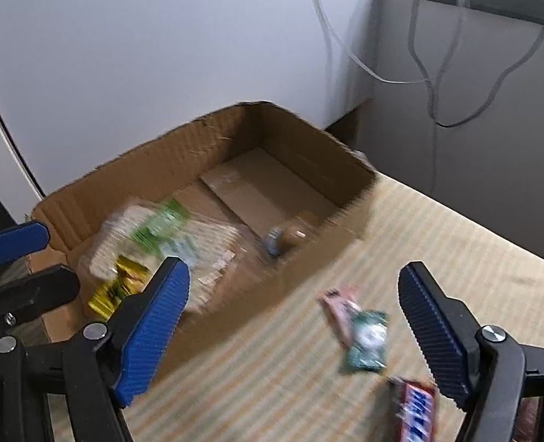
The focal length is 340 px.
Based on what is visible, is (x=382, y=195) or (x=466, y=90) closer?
(x=382, y=195)

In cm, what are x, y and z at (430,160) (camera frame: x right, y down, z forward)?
(32.9, -11.9, 63.4)

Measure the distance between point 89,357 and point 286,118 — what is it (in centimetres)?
27.7

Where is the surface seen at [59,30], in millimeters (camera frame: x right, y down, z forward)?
(-186, -154, 210)

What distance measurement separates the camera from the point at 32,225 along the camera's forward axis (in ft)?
0.529

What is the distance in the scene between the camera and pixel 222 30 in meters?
0.334

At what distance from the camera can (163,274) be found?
0.342 feet

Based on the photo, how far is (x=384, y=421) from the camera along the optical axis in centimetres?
18.4

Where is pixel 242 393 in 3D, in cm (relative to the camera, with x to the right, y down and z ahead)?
(-2.1, 11.7, 20.4)

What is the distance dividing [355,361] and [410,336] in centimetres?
4.7

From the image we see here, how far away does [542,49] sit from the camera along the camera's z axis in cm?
33.9

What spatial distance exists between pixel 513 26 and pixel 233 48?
1.417 ft

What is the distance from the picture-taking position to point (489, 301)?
22.6 centimetres

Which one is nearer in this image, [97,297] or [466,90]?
[97,297]

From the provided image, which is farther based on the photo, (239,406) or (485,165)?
(485,165)

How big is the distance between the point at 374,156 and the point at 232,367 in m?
0.653

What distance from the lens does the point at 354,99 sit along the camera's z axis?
62.5 cm

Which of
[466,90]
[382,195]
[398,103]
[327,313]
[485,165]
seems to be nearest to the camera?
[327,313]

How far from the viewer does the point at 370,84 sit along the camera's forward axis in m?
0.638

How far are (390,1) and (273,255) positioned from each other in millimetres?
516

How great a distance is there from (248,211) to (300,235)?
62mm

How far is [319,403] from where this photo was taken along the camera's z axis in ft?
0.647

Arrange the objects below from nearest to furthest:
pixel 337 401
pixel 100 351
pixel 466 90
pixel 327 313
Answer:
pixel 100 351 < pixel 337 401 < pixel 327 313 < pixel 466 90
